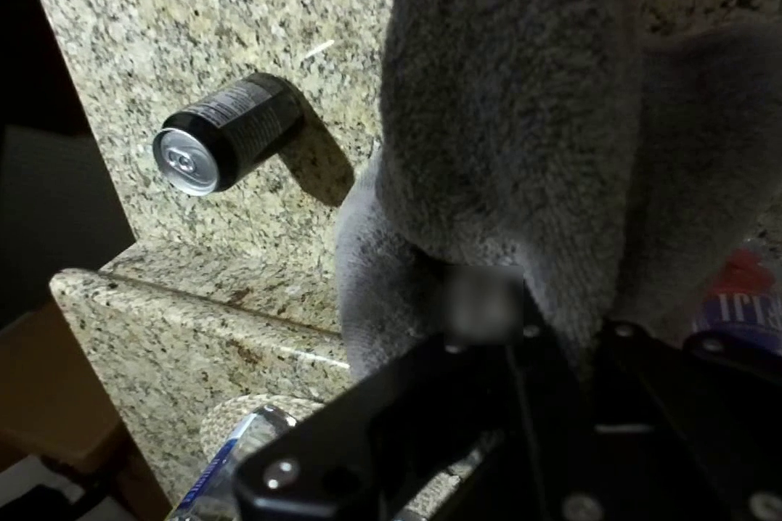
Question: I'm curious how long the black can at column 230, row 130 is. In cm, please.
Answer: 13.1 cm

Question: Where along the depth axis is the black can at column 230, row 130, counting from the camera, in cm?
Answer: 39.4 cm

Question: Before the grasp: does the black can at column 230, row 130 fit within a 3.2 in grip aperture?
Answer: yes

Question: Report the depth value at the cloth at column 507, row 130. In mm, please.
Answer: 147 mm

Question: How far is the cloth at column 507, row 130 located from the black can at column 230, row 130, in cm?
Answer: 31.2 cm

